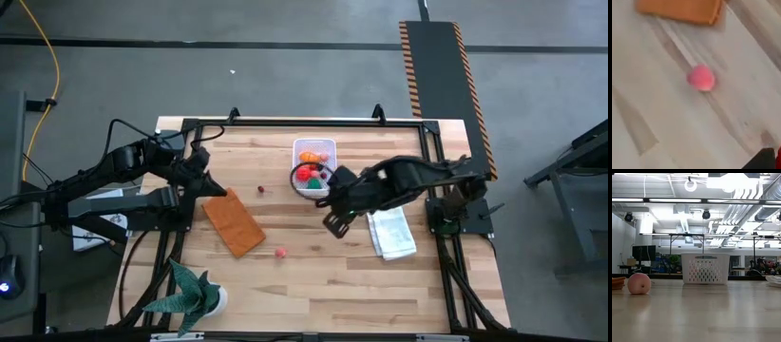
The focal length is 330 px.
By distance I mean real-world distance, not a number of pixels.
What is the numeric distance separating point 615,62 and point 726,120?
0.589ft

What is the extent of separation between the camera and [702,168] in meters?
0.424

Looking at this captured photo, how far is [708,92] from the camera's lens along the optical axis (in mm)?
437

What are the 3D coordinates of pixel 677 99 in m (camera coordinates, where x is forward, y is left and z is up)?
(0.452, 0.023, -0.021)

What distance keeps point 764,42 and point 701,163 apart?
0.570ft

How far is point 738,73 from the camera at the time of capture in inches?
16.78

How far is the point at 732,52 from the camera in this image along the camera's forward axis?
1.421 feet

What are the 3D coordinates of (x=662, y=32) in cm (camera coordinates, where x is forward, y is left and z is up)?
(47.6, 4.3, 6.9)

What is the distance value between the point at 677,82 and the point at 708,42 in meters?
0.068

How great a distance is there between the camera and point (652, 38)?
18.87 inches

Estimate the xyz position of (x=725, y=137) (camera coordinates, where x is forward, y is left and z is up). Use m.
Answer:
(0.419, -0.038, -0.067)

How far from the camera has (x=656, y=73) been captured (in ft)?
1.540

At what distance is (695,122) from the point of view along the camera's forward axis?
437 mm

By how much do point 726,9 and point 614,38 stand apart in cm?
16.4

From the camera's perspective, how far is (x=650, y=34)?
0.482 metres

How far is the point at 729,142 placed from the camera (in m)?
0.416

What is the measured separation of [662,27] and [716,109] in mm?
138
